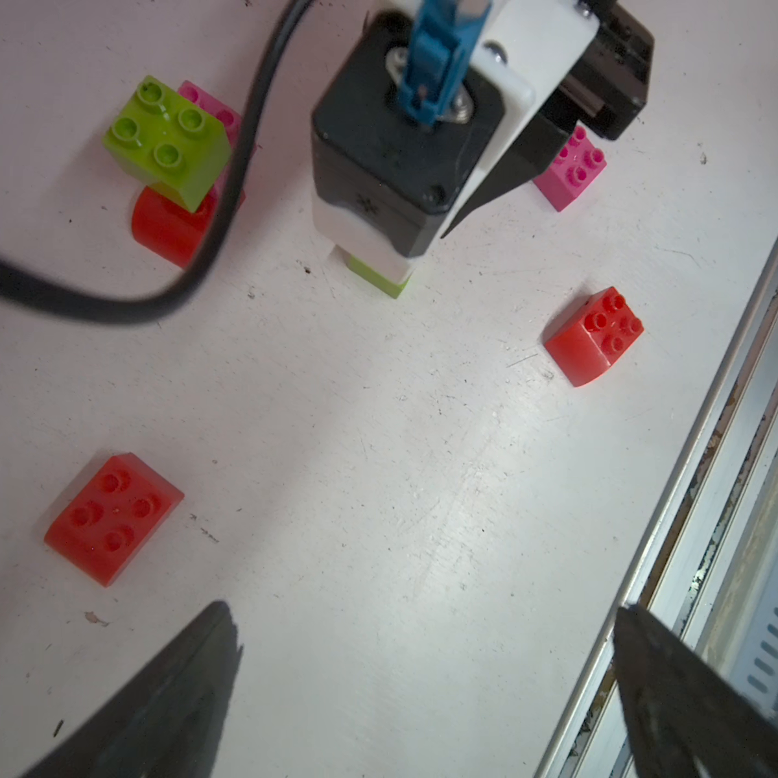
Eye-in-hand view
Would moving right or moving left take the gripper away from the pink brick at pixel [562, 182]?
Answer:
left
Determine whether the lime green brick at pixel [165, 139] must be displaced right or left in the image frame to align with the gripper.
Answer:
right
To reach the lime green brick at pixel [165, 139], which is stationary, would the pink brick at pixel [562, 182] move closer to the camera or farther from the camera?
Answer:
closer
